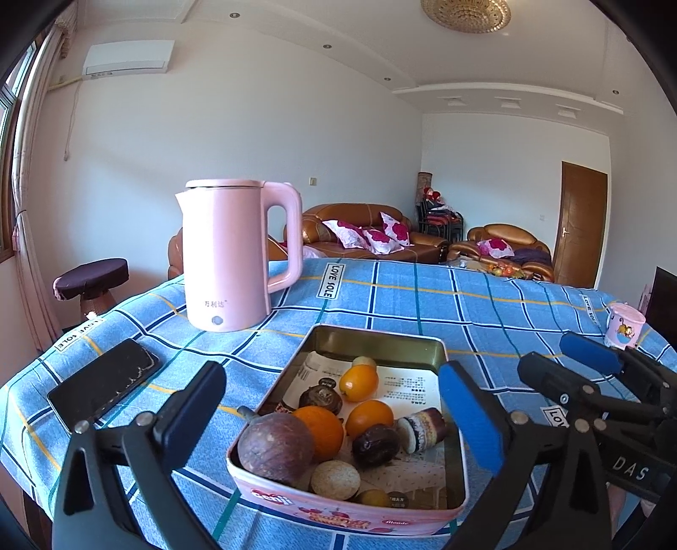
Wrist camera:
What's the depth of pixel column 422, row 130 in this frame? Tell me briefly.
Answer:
3.95 m.
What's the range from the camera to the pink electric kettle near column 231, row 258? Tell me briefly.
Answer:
Its depth is about 0.33 m.
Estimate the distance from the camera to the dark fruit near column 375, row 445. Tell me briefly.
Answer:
0.16 m or so.
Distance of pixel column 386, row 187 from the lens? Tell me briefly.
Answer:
3.60 m or so.
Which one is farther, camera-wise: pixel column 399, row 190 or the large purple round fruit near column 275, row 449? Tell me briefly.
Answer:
Probably pixel column 399, row 190.
